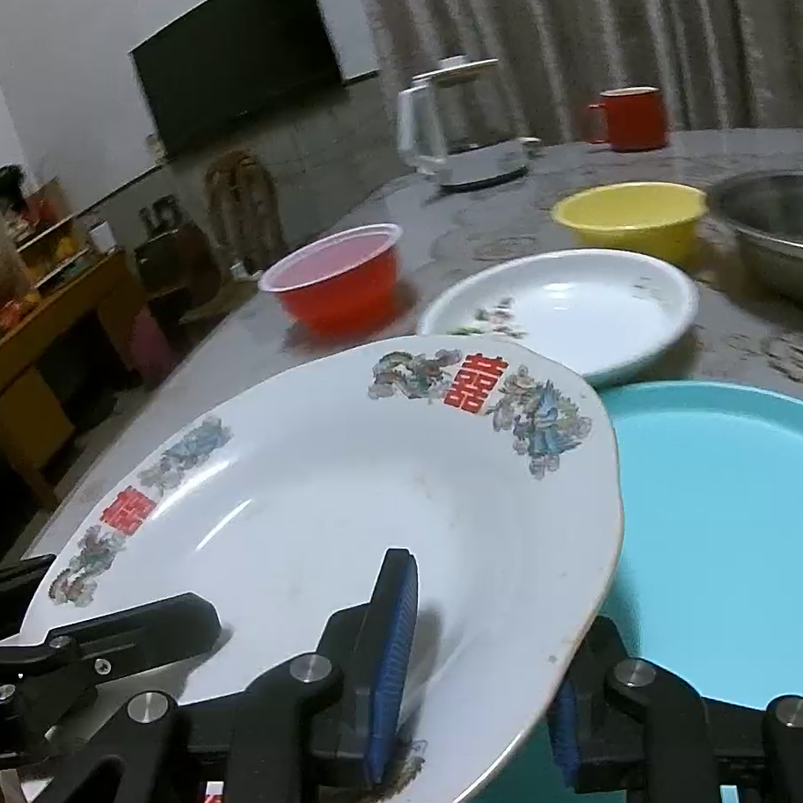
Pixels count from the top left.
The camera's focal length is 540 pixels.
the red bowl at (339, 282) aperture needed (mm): 90
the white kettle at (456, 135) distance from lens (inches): 25.1
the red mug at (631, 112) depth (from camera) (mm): 630
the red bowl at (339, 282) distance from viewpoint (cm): 36.0
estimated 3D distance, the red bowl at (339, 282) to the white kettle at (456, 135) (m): 0.398
